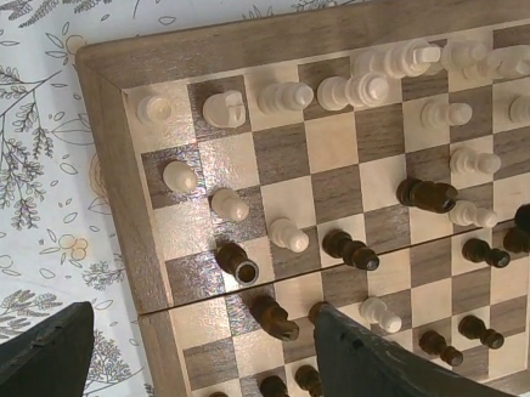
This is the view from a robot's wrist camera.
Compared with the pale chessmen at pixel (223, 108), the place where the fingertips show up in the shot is lower.
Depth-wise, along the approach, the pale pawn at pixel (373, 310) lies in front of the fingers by 85 millimeters.
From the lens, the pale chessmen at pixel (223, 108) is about 220 millimeters away.
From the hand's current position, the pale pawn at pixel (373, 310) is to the right.
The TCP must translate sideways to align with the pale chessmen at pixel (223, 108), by 9 millimeters right.
